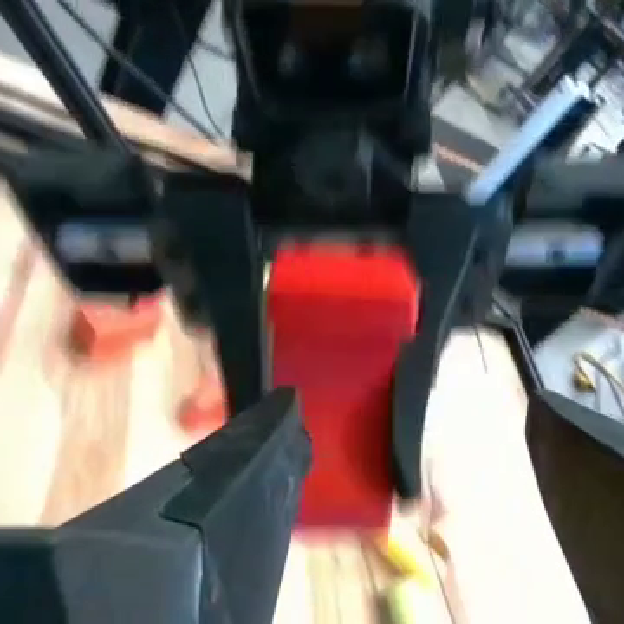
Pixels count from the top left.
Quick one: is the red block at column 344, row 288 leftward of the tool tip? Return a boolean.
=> True
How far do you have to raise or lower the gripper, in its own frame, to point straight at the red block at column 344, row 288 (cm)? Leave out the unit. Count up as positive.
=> 2.2
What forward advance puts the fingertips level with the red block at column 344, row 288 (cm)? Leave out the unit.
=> 0.9
